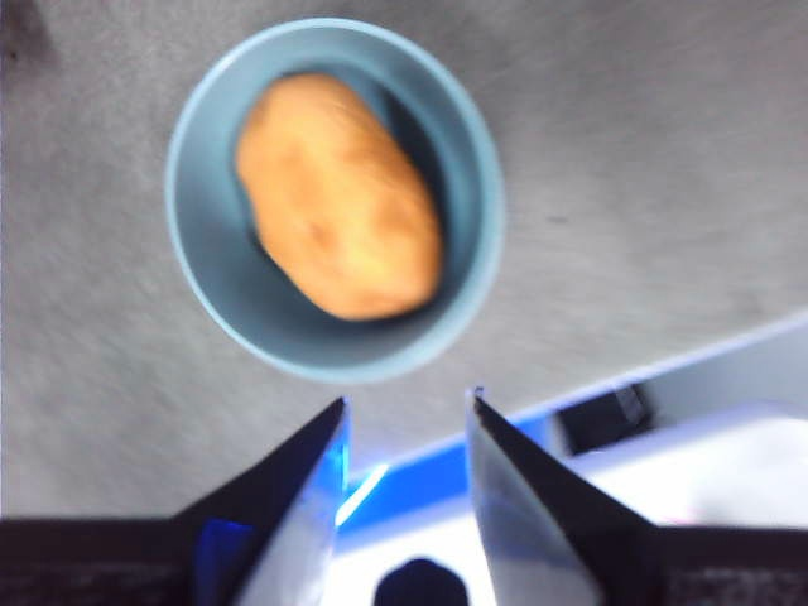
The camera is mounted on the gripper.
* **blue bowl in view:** yes
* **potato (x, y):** 337,195
